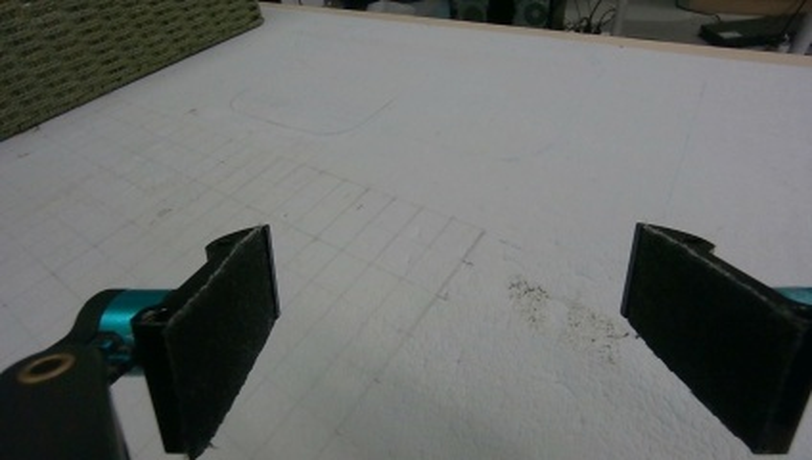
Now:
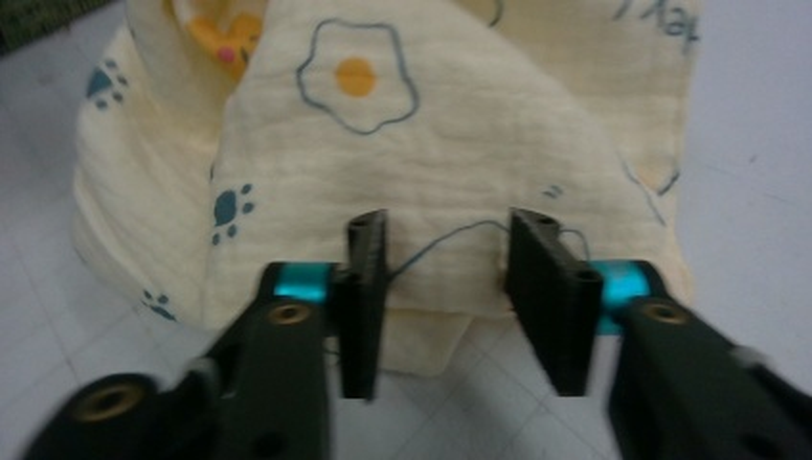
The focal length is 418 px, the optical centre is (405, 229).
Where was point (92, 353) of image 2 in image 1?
[67, 269]
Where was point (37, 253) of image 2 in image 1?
[24, 236]
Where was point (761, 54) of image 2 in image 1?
[453, 90]
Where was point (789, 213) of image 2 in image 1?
[447, 151]
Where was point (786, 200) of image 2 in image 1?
[447, 146]
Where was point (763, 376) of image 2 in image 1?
on the gripper
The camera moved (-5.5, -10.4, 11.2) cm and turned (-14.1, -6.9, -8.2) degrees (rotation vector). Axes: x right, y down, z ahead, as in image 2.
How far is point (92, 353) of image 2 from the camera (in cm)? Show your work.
Match in image 1: (67, 269)
Lens distortion: small
Corrected for the turn = (67, 269) rotated by (14.1, 6.9, 8.2) degrees = (143, 124)
Disparity in y = 124 - 353 = -229 px
Pixels from centre = 124 - 229 = -105 px
Depth = (focal length · move down - pixels from centre · move ahead) / disparity = (418 · (-10.4) - (-105) · 11.2) / (-229) = (-4347.2 - (-1176)) / (-229) = -3171.2 / (-229) = 13.8 cm
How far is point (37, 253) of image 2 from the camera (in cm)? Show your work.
Match in image 1: (24, 236)
Lens distortion: small
Corrected for the turn = (24, 236) rotated by (14.1, 6.9, 8.2) degrees = (104, 87)
Disparity in y = 87 - 253 = -166 px
Pixels from centre = 87 - 229 = -142 px
Depth = (focal length · move down - pixels from centre · move ahead) / disparity = (418 · (-10.4) - (-142) · 11.2) / (-166) = (-4347.2 - (-1590.4)) / (-166) = -2756.8 / (-166) = 16.6 cm
